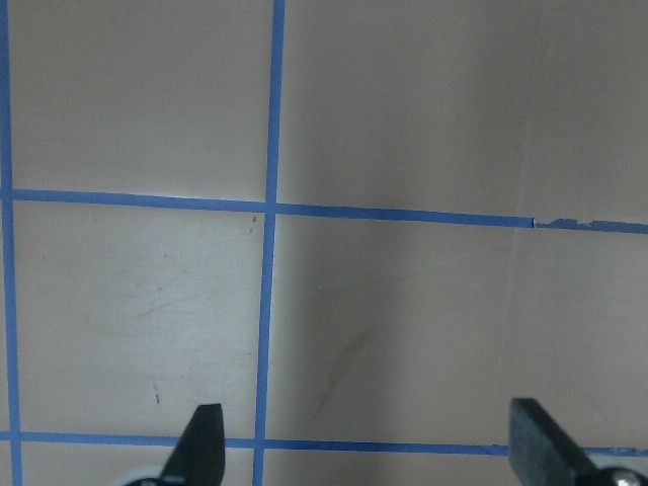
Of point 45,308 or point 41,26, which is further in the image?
point 45,308

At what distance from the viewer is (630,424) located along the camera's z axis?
488 mm

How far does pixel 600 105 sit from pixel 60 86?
1.615 ft

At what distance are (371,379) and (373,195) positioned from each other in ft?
0.60

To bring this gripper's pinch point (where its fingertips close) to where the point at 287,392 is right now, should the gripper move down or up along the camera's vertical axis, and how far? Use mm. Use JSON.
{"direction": "down", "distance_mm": 90}

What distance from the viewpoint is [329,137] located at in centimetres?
42.9

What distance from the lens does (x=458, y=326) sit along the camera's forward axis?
46.2cm

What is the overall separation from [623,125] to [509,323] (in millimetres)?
217

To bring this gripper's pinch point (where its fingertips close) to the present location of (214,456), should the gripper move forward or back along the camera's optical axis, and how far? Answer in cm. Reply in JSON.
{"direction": "back", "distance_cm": 2.7}

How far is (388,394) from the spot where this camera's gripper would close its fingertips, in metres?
0.33

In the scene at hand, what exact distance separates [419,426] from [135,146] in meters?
0.39

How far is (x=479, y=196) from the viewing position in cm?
44.4

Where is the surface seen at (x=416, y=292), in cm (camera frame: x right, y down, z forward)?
(8.6, 4.9, 45.5)

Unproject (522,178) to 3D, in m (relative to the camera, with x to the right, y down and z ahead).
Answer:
(0.184, -0.060, 0.444)

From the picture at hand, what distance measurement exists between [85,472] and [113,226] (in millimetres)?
252

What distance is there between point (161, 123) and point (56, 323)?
0.21 metres

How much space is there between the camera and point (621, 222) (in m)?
0.46

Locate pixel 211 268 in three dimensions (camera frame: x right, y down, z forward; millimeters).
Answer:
(-111, 25, 442)

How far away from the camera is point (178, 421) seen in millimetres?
463

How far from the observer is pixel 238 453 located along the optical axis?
471 mm

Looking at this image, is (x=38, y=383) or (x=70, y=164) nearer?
(x=70, y=164)

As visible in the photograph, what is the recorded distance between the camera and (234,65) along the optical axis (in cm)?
41.6

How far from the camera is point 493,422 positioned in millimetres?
480

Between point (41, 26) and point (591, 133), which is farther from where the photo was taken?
point (591, 133)

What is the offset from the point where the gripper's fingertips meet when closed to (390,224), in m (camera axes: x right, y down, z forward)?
(0.047, -0.075, 0.284)
